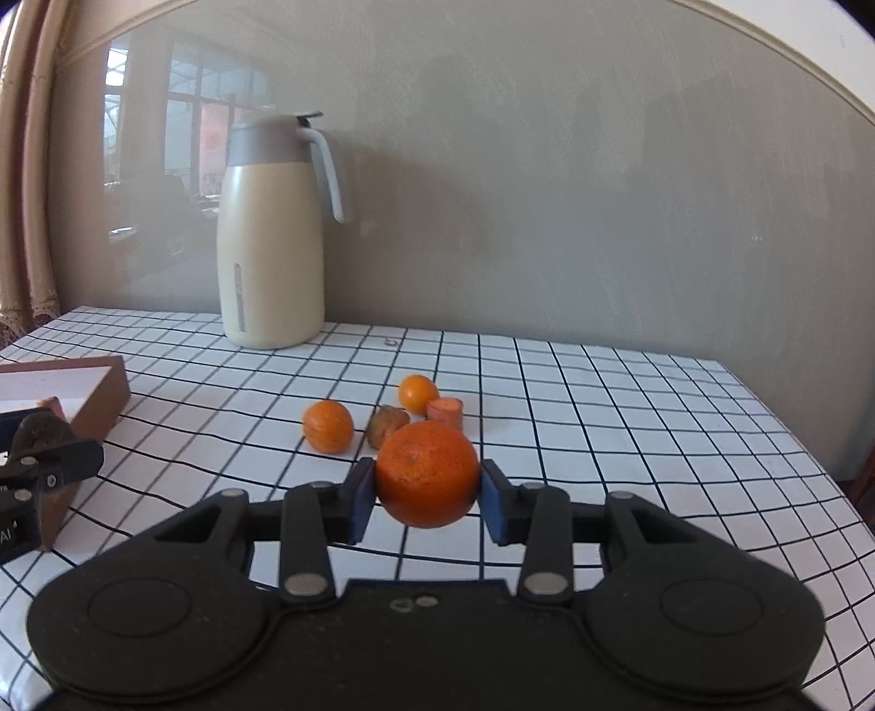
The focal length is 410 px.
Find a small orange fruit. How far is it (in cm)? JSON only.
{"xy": [329, 430], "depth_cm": 29.1}
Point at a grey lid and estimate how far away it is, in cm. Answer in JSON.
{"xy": [262, 139], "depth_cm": 36.8}
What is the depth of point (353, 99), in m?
0.449
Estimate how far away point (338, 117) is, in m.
0.461
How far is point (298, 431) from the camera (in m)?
0.330
